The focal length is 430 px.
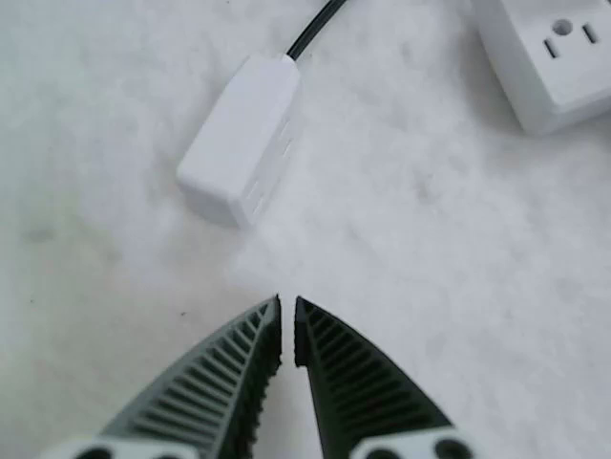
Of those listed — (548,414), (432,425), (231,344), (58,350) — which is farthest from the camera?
(58,350)

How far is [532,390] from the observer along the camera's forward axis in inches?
4.94

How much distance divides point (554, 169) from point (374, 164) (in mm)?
56

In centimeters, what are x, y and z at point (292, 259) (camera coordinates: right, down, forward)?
(-0.4, 1.0, 14.1)

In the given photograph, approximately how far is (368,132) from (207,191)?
0.060 meters

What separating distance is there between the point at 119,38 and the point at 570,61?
155 millimetres

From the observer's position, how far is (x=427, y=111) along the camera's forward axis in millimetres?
145

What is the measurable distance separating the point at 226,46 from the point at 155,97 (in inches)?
1.27

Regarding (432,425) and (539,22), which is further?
(539,22)

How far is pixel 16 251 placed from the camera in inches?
6.06

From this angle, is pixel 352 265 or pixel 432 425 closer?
pixel 432 425

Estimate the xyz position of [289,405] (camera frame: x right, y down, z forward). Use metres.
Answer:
(-0.005, 0.054, 0.133)

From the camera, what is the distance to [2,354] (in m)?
0.147

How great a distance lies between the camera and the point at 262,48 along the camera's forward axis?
0.516 ft

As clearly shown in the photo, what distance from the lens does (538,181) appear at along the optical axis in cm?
13.6

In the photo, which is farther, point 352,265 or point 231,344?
point 352,265

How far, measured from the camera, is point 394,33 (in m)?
0.152

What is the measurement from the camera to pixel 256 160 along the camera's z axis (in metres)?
0.119

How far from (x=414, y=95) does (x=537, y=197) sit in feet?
0.169

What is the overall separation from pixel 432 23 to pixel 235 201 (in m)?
0.096

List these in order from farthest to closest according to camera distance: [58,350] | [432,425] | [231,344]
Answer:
[58,350], [231,344], [432,425]

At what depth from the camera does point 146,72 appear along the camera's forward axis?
16.1cm

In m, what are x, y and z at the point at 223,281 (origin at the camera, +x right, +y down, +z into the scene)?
(-0.027, 0.017, 0.143)
